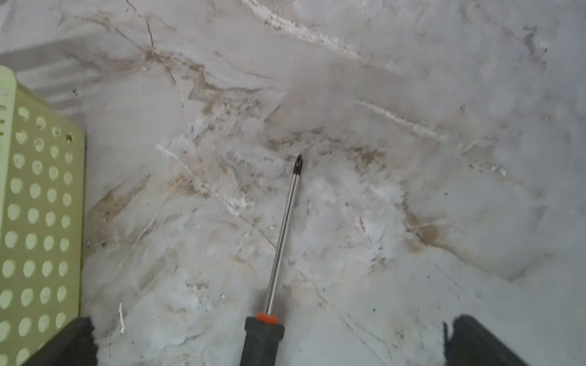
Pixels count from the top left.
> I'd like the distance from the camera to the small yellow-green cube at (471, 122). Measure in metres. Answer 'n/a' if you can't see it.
n/a
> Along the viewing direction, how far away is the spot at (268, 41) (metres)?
0.288 m
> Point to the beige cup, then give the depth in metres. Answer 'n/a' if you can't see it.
n/a
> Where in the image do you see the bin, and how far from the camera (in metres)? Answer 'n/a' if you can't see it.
(31, 201), 0.220 m
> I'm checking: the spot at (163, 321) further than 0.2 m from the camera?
yep
